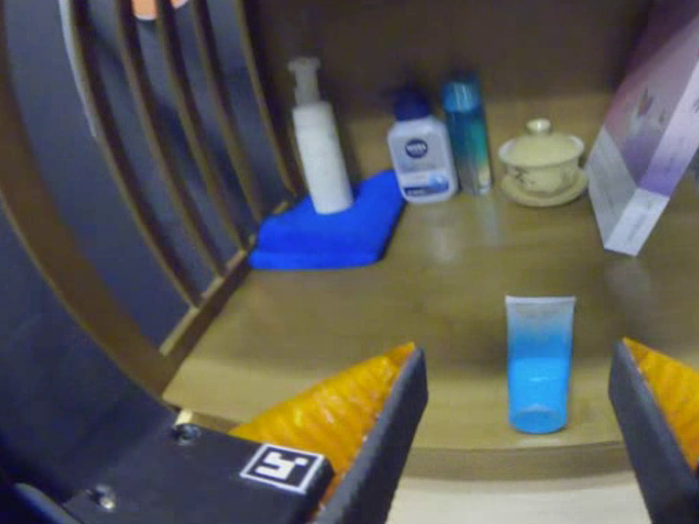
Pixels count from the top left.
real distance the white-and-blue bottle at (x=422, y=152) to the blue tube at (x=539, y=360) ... 11.0 in
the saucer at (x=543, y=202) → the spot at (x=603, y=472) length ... 11.3 in
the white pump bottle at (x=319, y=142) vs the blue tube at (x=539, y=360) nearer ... the blue tube
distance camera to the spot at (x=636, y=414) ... 3.9 in
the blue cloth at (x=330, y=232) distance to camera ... 16.3 in
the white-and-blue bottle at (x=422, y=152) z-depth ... 16.6 in
